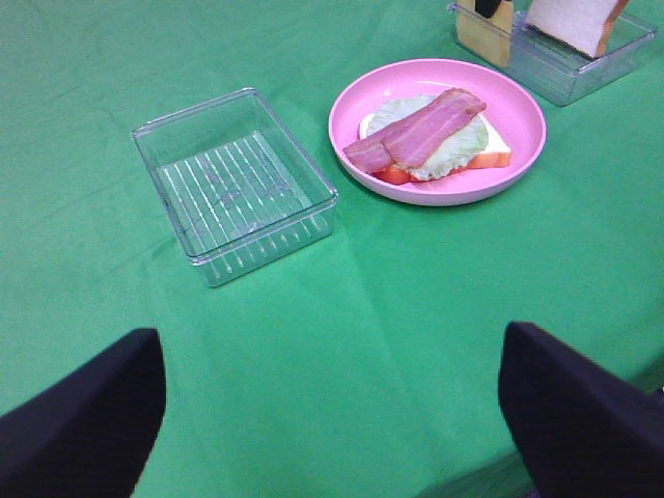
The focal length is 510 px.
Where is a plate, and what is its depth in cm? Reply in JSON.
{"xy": [513, 111], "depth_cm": 53.4}
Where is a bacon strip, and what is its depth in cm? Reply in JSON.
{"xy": [407, 142], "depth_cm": 49.1}
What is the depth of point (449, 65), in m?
0.57
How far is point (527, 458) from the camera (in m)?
0.11
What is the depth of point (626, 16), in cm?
59.0
